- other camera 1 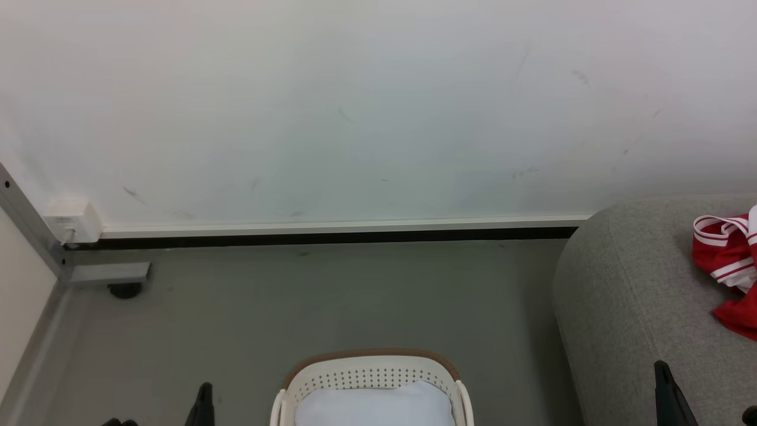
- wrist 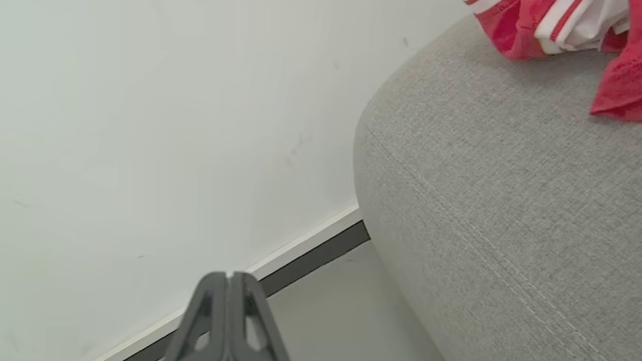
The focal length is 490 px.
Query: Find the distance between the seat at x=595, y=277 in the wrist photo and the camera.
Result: 8.8 inches
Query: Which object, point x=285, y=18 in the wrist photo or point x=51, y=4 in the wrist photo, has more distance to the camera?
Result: point x=285, y=18 in the wrist photo
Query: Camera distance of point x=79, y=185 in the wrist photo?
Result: 25.7 inches
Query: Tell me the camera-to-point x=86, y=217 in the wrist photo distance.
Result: 26.6 inches
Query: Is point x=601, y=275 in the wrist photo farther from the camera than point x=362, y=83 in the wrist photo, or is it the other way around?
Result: point x=362, y=83 in the wrist photo
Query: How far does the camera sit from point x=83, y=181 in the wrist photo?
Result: 25.7 inches
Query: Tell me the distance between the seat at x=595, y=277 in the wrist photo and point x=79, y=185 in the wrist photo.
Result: 24.8 inches
